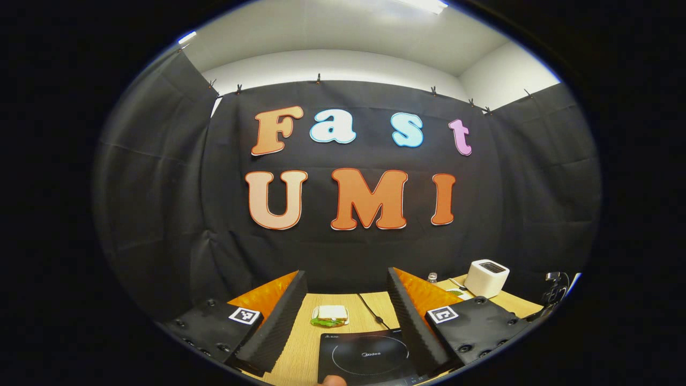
Depth reading at the point at (330, 99)? (in metres)
Answer:
0.838 m.
What is the distance between the camera and the point at (307, 136)? (in metres)
Answer:
0.799 m.
Distance from camera to the point at (422, 257): does it exceed 0.33 m?
Answer:
Yes.
the depth at the point at (394, 136)? (in metres)
Answer:
0.812 m.
Distance between the point at (394, 136) and the point at (330, 99) please
(in metres)
Answer:
0.436 m.
What is the distance between the camera and the point at (260, 104)? (in metres)
Answer:
0.821 m.
